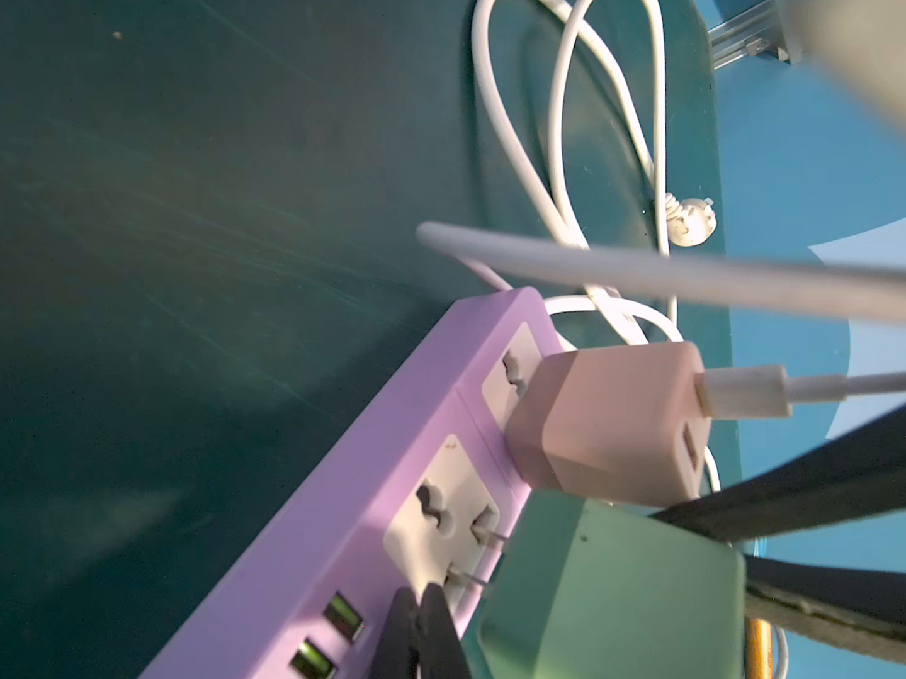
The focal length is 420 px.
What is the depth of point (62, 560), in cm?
8.1
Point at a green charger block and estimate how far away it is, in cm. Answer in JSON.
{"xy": [612, 598], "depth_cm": 8.7}
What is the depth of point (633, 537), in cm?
9.5
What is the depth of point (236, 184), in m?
0.106
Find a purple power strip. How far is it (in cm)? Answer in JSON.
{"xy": [319, 553], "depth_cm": 9.2}
